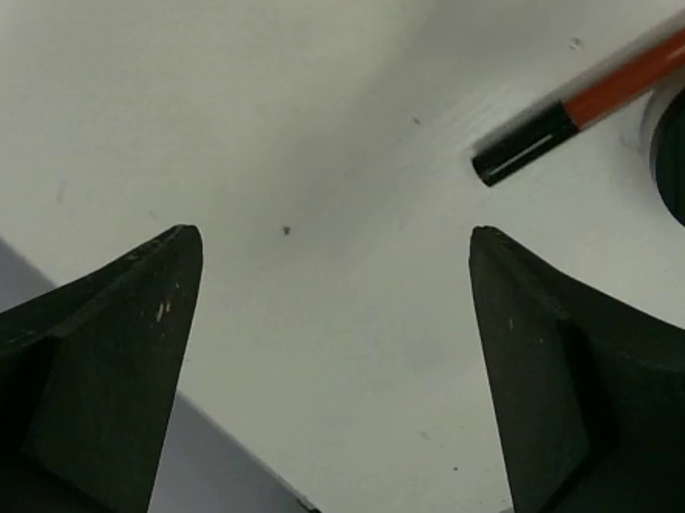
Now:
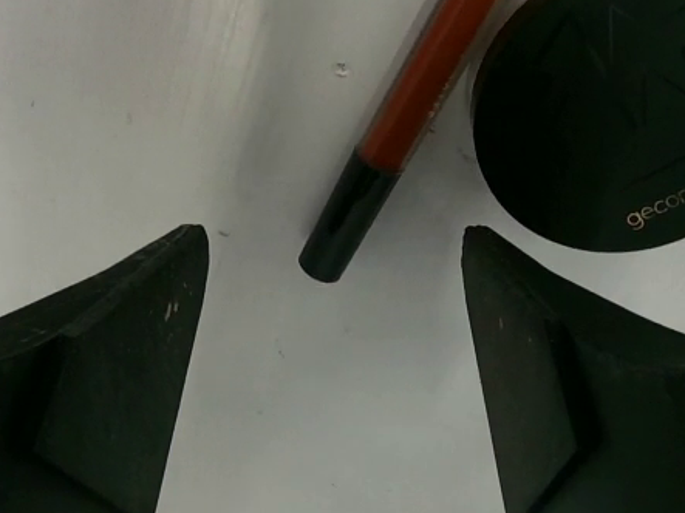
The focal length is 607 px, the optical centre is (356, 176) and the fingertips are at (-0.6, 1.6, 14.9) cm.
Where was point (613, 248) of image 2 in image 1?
out of view
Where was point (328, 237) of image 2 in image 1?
[502, 153]
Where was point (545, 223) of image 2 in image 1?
[678, 204]
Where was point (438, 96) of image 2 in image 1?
[635, 92]
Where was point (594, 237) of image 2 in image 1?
out of view
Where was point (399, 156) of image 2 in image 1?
[589, 120]
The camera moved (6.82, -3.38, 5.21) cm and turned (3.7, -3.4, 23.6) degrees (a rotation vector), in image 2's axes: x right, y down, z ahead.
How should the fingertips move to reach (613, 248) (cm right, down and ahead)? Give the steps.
In image 1: out of view, so can't triangulate
Estimated depth: about 13.4 cm
Right of the camera = (x - centre x) * depth / focal length = (613 - 356) * 13.4 / 607 = 5.7 cm
Down from the camera = (y - centre y) * depth / focal length = (248 - 176) * 13.4 / 607 = 1.6 cm
Offset = (right, down, depth) - fingertips = (5.7, 1.6, 13.4) - (-0.6, 1.6, 14.9) = (6.3, 0.0, -1.5) cm
Would closing now pinch that exact spot? no
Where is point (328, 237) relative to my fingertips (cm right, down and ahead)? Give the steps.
In image 1: (502, 153)
Lens distortion: small
Without the rotation = (502, 153) rotated by (-3.7, 3.4, -23.6) degrees = (525, 126)
Disparity in x = 525 - 328 = 197 px
Pixels from centre = 525 - 356 = 169 px
Depth = (focal length * move right - pixels from centre * move ahead) / disparity = (607 * 6.82 - 169 * 5.21) / 197 = (4139.74 - 880.49) / 197 = 3259.25 / 197 = 16.5 cm
Right of the camera = (x - centre x) * depth / focal length = (328 - 356) * 16.5 / 607 = -0.8 cm
Down from the camera = (y - centre y) * depth / focal length = (237 - 176) * 16.5 / 607 = 1.7 cm
Offset = (right, down, depth) - fingertips = (-0.8, 1.7, 16.5) - (-0.6, 1.6, 14.9) = (-0.2, 0.1, 1.6) cm
Would closing now pinch that exact spot? maybe
